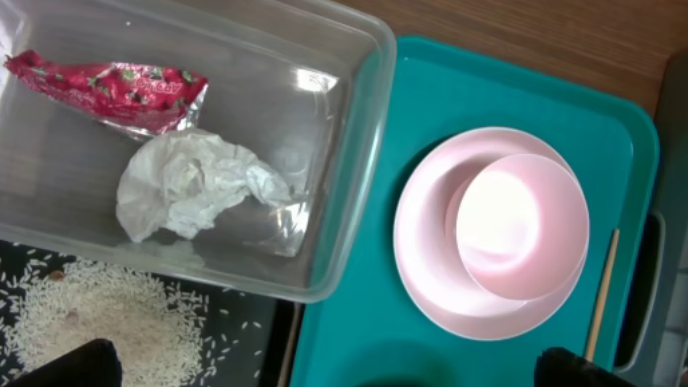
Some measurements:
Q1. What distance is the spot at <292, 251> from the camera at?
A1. Approx. 14.4 in.

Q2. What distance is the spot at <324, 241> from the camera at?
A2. Approx. 13.7 in.

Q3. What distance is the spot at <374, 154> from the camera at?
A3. Approx. 10.8 in.

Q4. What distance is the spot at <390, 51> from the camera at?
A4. Approx. 10.9 in.

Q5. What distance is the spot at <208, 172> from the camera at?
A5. Approx. 12.4 in.

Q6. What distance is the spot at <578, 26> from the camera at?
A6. Approx. 16.8 in.

